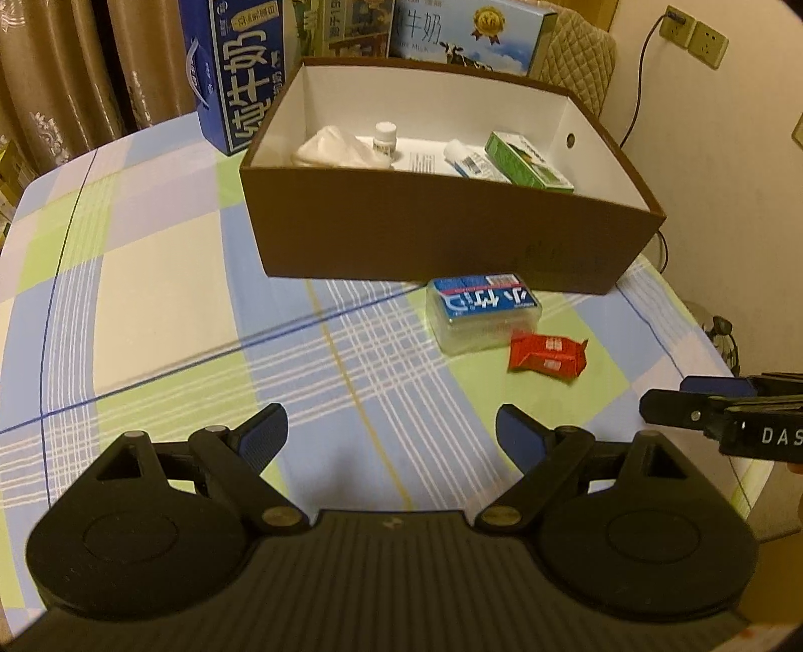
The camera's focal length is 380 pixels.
**Question:** Tell me which of the red snack packet and the small white bottle sits nearer to the lens.
**Answer:** red snack packet

**Question:** For my lab report, what is the width of the red snack packet, in m?
**Answer:** 0.03

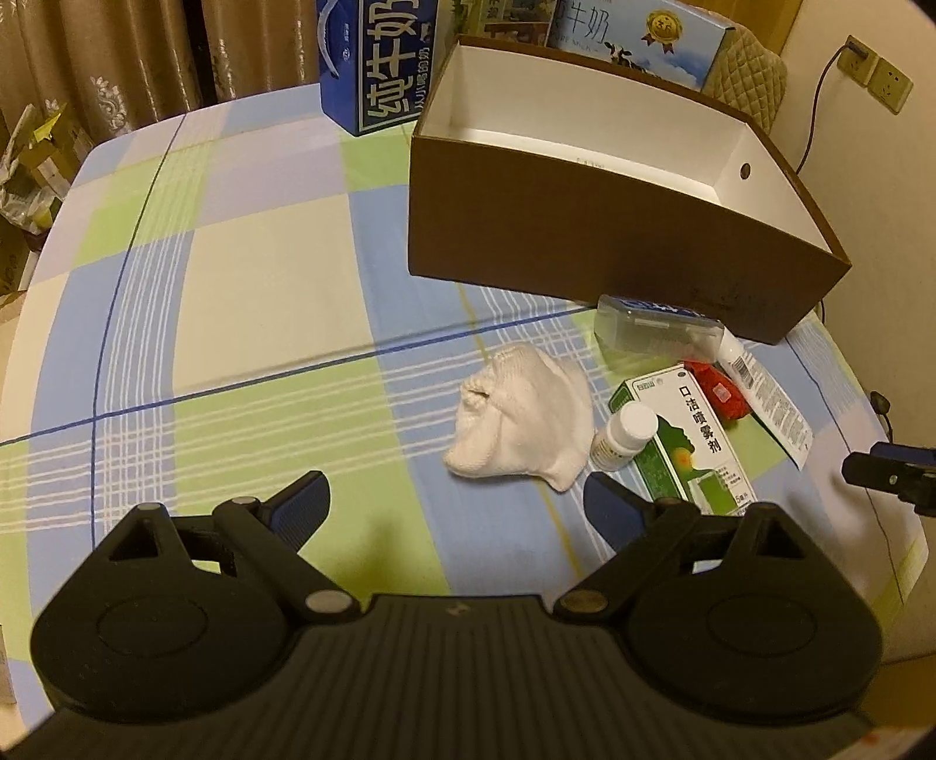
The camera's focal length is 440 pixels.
**Question:** Tell me which of the small white bottle and the bench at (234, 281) sits nearer to the lens.
**Answer:** small white bottle

**Question:** For my lab report, what is the width of the crumpled white sock, in m?
**Answer:** 0.08

